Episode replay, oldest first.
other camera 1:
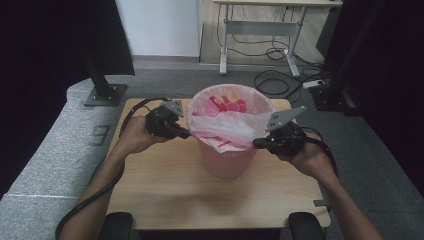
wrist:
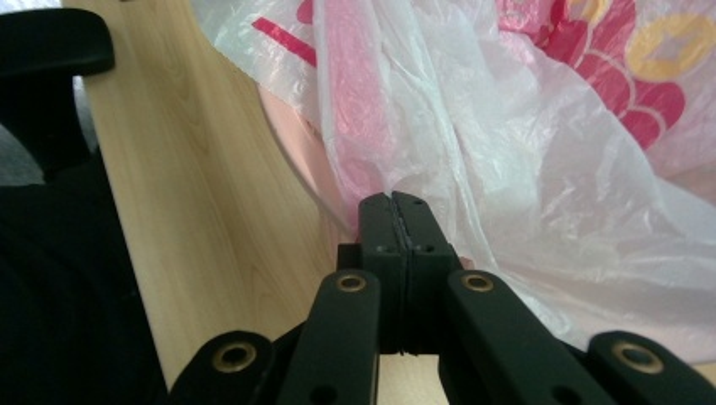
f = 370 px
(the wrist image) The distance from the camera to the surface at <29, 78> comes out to 0.394m.
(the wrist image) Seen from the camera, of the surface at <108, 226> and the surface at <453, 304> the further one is the surface at <108, 226>.
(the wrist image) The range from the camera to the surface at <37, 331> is 0.308m.
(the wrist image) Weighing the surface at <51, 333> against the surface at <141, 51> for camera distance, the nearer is the surface at <51, 333>.
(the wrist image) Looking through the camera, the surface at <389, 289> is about 0.081m away.
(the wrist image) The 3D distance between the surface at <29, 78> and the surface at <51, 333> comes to 0.276m.
